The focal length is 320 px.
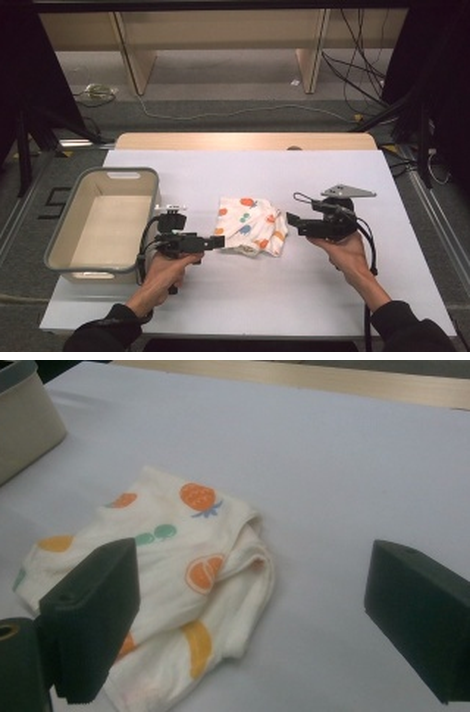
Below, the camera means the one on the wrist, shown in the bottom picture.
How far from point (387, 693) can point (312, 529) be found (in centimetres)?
10.8

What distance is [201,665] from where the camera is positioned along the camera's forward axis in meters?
0.161

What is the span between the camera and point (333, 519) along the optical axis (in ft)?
0.742

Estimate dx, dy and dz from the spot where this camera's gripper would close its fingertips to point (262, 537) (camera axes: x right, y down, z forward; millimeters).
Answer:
(14, -8, 113)

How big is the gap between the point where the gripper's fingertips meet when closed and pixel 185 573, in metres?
0.081

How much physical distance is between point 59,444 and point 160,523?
8.46 inches

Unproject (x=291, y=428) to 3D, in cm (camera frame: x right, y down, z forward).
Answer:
(5.3, -10.3, 30.5)

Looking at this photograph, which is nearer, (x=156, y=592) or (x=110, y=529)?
(x=156, y=592)

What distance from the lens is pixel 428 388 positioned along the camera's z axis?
0.348m

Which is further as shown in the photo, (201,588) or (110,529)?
(110,529)

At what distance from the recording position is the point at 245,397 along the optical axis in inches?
14.09

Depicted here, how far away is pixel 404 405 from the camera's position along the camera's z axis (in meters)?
0.303

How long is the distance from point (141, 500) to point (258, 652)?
152 mm

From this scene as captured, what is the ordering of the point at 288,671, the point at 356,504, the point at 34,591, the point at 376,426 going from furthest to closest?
1. the point at 376,426
2. the point at 356,504
3. the point at 34,591
4. the point at 288,671

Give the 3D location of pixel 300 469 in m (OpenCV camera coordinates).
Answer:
(0.053, -0.055, 0.265)

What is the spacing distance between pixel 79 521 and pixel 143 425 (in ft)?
0.482

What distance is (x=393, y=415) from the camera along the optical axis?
29.4 centimetres

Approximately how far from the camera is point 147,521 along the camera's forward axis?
9.35 inches

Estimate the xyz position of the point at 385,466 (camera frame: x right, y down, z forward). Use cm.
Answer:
(11.7, -5.4, 25.3)

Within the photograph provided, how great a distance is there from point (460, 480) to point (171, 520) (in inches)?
8.25

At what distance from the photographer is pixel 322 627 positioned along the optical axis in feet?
0.582

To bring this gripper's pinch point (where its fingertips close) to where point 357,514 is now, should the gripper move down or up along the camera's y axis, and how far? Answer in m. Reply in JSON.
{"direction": "up", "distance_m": 0.023}

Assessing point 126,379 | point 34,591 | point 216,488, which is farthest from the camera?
point 126,379

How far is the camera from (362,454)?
0.873 ft

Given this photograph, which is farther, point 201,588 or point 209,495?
point 209,495

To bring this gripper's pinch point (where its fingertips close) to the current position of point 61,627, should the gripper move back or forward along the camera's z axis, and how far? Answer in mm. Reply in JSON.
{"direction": "back", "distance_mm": 57}

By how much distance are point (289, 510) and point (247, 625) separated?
99 millimetres
